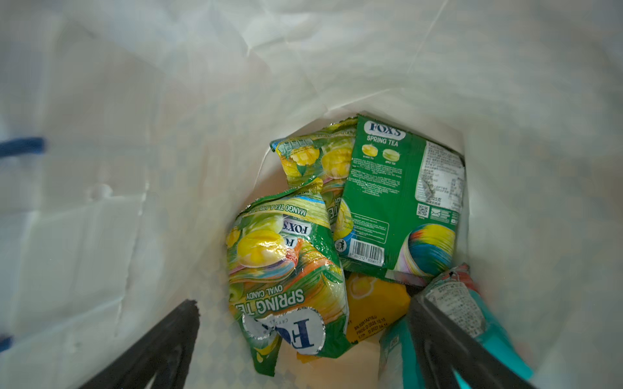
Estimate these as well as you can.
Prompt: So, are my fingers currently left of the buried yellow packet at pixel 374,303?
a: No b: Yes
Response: b

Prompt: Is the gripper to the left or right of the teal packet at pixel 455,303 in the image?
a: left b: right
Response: a

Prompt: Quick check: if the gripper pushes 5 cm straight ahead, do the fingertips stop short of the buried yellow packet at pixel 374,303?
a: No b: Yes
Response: b

